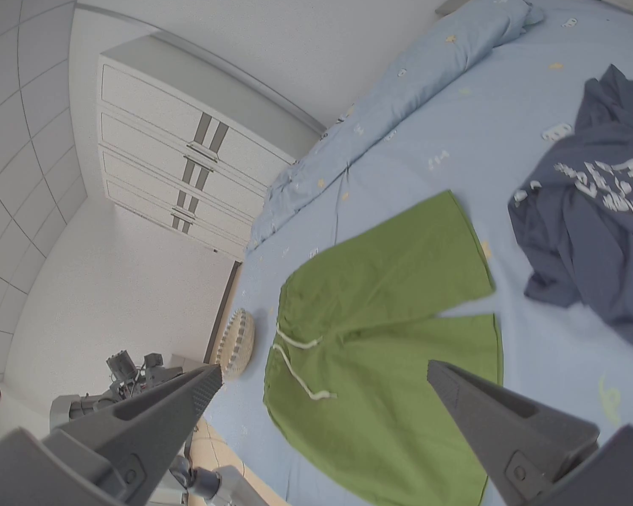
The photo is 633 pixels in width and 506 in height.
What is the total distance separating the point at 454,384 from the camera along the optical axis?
0.065 metres

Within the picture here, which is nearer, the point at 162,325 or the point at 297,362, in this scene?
the point at 297,362

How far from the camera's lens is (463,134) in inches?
14.02

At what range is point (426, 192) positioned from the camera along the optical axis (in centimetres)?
38.6

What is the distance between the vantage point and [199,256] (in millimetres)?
3443

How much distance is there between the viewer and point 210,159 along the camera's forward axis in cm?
137.4

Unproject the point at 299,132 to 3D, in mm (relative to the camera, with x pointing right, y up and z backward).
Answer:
(-124, 870, -1481)

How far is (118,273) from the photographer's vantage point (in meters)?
2.540

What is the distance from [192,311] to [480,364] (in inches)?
144.84

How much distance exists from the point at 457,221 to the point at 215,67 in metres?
1.850

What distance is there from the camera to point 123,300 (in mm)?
2489

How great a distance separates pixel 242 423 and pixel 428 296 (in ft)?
2.135

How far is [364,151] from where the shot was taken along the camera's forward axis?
2.196 feet

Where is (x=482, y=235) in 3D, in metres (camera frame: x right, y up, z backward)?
(0.232, 0.026, -0.261)

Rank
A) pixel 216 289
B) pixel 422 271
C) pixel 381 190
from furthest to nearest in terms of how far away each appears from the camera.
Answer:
pixel 216 289 → pixel 381 190 → pixel 422 271

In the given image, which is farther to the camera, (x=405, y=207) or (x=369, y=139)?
(x=369, y=139)

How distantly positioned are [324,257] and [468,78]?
59.9 centimetres

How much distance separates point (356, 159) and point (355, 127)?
11.0 centimetres

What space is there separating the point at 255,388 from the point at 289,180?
997 millimetres

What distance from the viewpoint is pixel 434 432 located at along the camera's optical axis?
0.627 ft

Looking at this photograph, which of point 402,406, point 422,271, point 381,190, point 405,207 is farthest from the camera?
point 381,190

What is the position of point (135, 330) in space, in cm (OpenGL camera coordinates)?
(-257.2, -107.4, -246.1)

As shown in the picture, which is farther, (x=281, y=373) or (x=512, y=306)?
(x=281, y=373)
